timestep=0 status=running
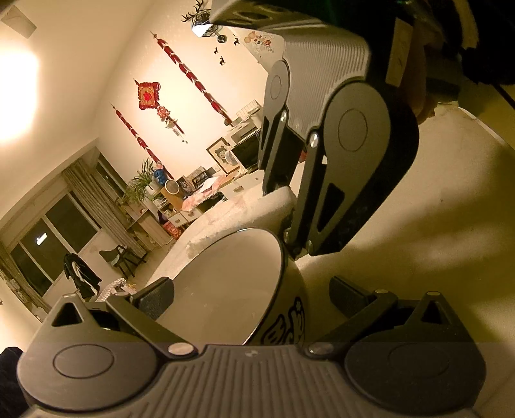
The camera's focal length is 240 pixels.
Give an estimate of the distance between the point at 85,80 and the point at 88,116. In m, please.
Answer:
1.04
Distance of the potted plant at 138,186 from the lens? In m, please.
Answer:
3.32
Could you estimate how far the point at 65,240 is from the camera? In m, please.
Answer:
3.57
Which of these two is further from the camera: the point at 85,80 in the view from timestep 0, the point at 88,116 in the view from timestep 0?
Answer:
point at 88,116 in the view from timestep 0
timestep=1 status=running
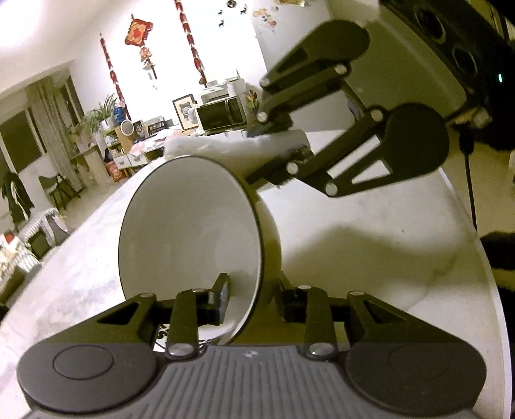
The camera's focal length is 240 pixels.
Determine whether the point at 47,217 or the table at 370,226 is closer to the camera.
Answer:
table at 370,226
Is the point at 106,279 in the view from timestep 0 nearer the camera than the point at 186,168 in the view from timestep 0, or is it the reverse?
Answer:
point at 186,168 in the view from timestep 0
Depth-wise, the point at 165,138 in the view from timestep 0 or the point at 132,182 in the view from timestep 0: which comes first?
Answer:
point at 165,138 in the view from timestep 0
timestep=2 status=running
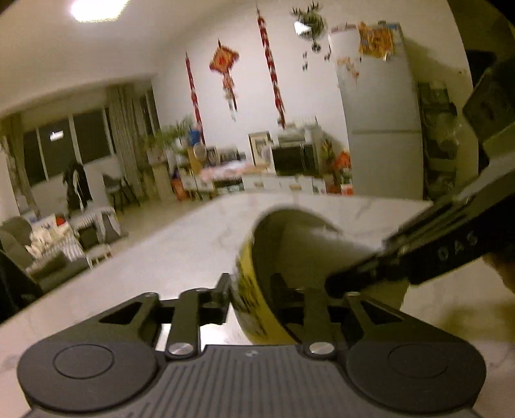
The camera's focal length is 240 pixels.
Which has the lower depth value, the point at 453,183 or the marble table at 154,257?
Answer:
marble table at 154,257
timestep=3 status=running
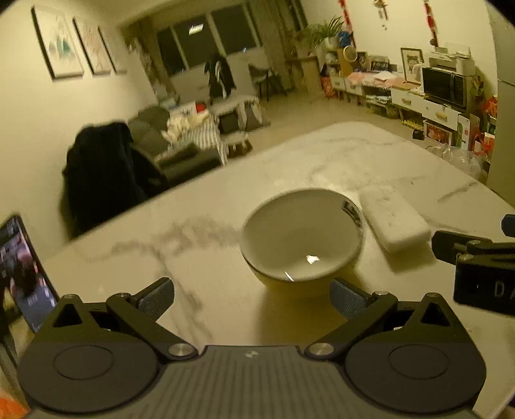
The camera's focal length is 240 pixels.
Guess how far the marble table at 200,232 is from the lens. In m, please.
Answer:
0.36
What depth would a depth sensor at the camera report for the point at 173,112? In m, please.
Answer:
2.60
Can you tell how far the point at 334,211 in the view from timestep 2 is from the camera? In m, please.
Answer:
0.37
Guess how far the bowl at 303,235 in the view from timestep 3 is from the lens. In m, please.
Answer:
0.24
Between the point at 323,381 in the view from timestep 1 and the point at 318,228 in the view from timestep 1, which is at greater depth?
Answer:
point at 318,228 in the view from timestep 1
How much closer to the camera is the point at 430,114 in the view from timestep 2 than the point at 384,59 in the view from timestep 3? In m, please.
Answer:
0.64
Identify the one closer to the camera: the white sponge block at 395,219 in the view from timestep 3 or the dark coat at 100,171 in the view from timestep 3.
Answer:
white sponge block
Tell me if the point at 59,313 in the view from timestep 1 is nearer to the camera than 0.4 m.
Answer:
Yes
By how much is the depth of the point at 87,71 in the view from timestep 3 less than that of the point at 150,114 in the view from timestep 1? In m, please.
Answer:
1.33
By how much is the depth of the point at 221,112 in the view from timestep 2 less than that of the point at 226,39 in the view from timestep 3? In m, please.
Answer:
0.64
